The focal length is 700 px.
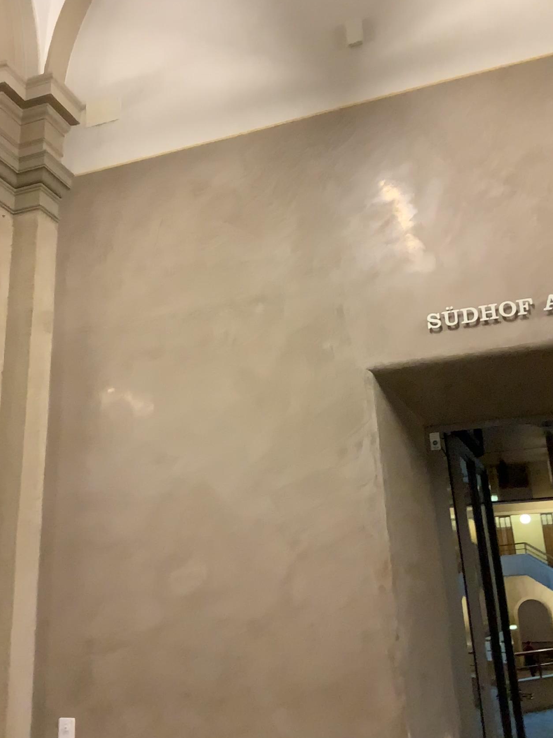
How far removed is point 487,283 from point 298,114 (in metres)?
1.46

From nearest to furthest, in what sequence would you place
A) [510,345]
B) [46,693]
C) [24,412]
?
[510,345] → [46,693] → [24,412]

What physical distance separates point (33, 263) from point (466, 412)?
254cm

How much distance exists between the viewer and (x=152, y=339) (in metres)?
3.80

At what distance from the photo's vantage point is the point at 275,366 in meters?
3.53

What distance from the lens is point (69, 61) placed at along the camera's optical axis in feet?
15.2

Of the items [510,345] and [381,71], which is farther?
[381,71]

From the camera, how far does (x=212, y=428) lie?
355 centimetres

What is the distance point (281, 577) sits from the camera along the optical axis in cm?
324

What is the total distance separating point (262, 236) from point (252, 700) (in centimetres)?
225

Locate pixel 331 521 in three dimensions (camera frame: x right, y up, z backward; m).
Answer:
(0.25, -0.69, -3.23)

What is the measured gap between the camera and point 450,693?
11.1ft

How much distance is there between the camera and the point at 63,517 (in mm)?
3661

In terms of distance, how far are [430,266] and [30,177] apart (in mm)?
2384

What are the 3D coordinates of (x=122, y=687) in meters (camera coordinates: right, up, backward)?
(-0.72, -1.49, -3.34)

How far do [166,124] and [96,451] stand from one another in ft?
6.48

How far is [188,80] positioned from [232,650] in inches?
125

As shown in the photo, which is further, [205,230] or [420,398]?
[205,230]

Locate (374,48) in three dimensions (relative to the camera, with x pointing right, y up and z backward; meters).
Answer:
(0.54, 1.76, -3.84)

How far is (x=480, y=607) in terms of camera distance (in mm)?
4033

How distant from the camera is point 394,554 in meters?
3.17

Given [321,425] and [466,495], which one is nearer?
[321,425]

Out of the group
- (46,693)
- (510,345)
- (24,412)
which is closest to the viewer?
(510,345)
